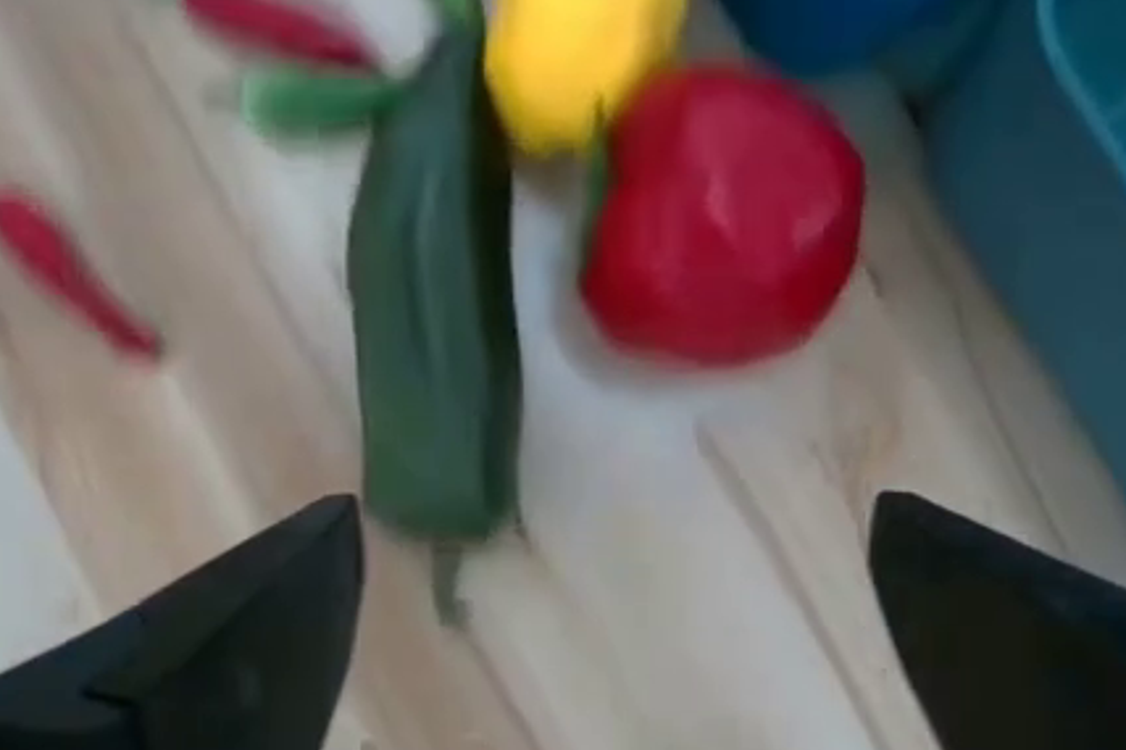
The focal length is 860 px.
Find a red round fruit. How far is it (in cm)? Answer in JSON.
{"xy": [719, 206], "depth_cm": 17.1}
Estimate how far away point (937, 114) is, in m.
0.217
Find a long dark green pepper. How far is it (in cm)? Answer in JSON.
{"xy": [430, 306], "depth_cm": 19.9}
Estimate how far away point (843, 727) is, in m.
0.224
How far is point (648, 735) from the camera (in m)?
0.222
